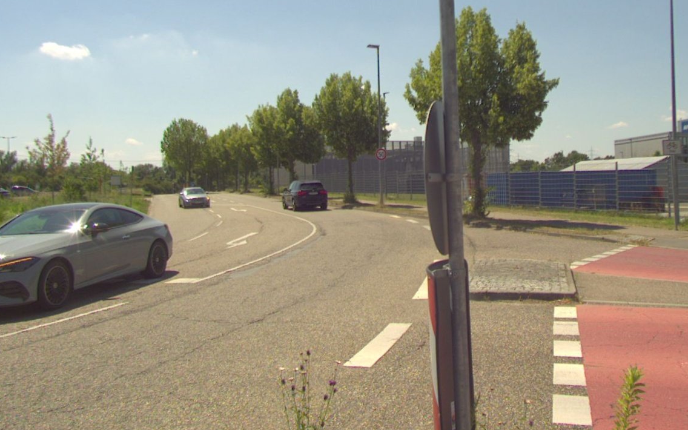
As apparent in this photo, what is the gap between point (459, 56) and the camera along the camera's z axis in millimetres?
19530

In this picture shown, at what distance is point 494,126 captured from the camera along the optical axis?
19.4 m

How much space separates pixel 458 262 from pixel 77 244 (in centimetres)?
663

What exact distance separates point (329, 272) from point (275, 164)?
164 ft

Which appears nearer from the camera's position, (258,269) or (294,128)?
(258,269)

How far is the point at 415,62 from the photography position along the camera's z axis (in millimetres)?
22320

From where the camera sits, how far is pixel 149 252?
11229 mm

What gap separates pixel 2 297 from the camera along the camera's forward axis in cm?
824

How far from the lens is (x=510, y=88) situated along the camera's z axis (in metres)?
19.9

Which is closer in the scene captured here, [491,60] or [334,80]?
[491,60]

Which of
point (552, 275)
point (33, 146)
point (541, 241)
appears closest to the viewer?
point (552, 275)

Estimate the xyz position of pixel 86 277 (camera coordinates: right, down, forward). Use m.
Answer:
(-3.86, 0.90, 9.41)

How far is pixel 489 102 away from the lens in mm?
21151

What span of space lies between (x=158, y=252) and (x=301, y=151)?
38.6m

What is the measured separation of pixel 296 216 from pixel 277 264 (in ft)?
64.2

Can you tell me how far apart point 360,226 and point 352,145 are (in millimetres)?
11975

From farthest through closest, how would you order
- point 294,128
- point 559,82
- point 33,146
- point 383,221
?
1. point 294,128
2. point 33,146
3. point 383,221
4. point 559,82

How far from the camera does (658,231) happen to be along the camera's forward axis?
1762cm

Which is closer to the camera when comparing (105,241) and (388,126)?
(105,241)

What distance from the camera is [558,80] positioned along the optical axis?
67.7ft

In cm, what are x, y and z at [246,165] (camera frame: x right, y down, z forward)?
(-1223, -615, 7686)

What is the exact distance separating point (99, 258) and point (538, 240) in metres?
11.0

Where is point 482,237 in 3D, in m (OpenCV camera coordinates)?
(3.95, 0.61, 17.08)
